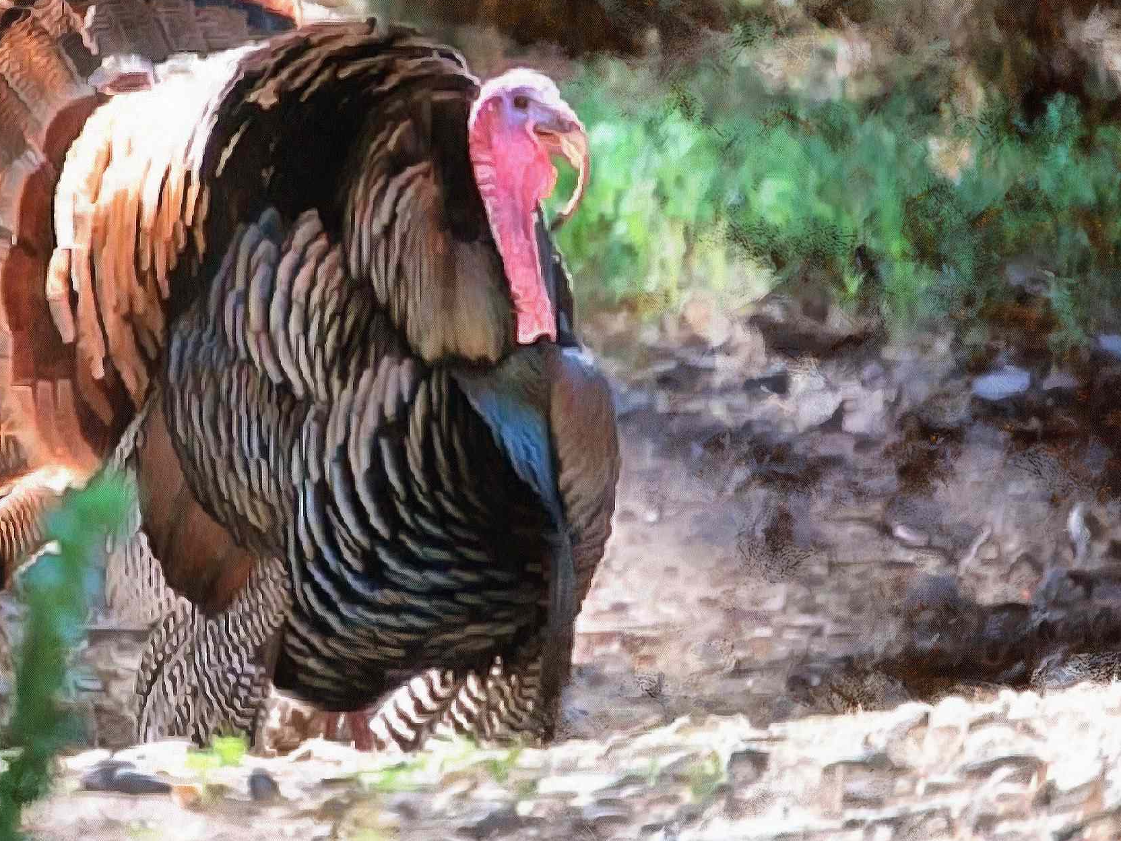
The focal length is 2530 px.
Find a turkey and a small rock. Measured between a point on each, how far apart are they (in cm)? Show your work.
Turkey: pixel (244, 344), depth ≈ 246.2 cm
Small rock: pixel (121, 780), depth ≈ 230.6 cm
Difference in the image plane ≈ 41.0 cm
Depth difference = 246.2 − 230.6 = 15.6 cm
Straight-line distance = √(difference in the image plane² + depth difference²) = √(41.0² + 15.6²) = 43.9 cm
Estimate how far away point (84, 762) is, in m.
2.30
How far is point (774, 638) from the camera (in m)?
2.33
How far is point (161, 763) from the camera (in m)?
2.32
